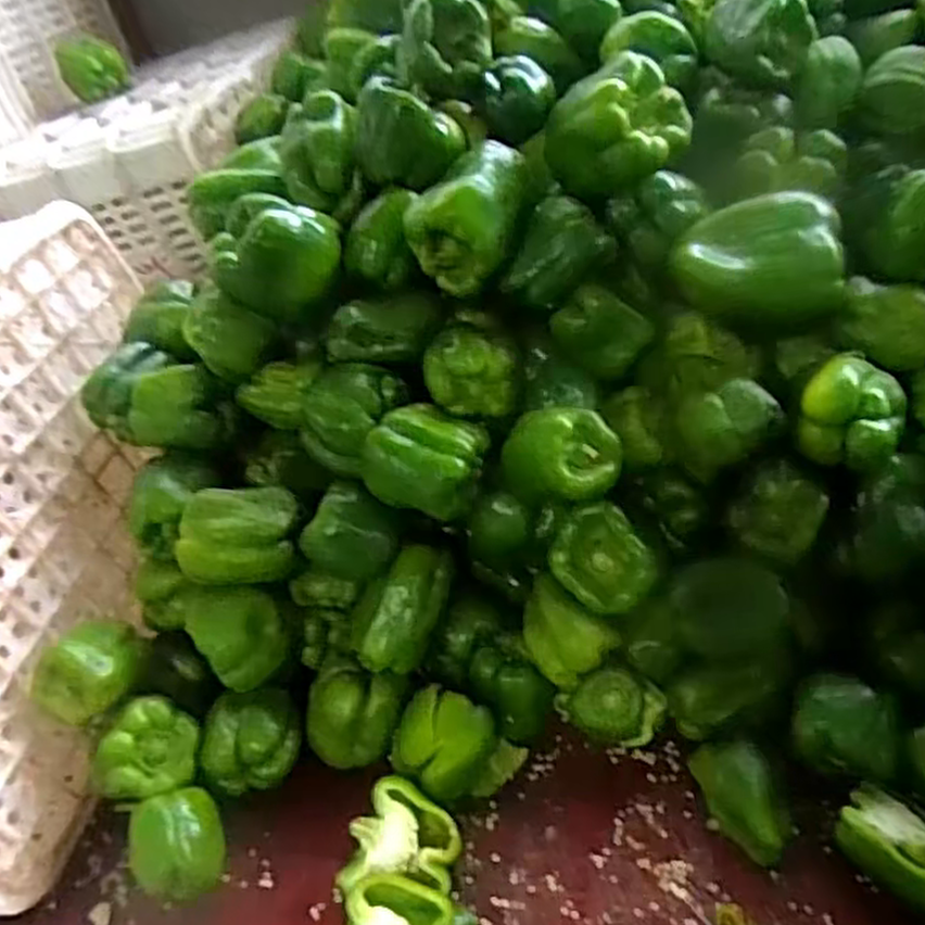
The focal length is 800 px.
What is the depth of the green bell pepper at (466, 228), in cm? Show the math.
Endpoints: (419, 267), (526, 160)
Actual size: about 11.4 cm
Apparent size = sqrt((526 - 419)^2 + (267 - 160)^2) = 151 px
Depth = focal length * actual size / apparent size = 800 * 11.4 / 151 = 60.4 cm
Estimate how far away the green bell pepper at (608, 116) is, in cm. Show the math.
Endpoints: (552, 176), (674, 87)
Actual size: about 10.9 cm
Apparent size = sqrt((674 - 552)^2 + (176 - 87)^2) = 151 px
Depth = focal length * actual size / apparent size = 800 * 10.9 / 151 = 57.7 cm
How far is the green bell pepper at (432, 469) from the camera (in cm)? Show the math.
Endpoints: (363, 442), (481, 480)
Actual size: about 9.1 cm
Apparent size = sqrt((481 - 363)^2 + (480 - 442)^2) = 124 px
Depth = focal length * actual size / apparent size = 800 * 9.1 / 124 = 58.7 cm
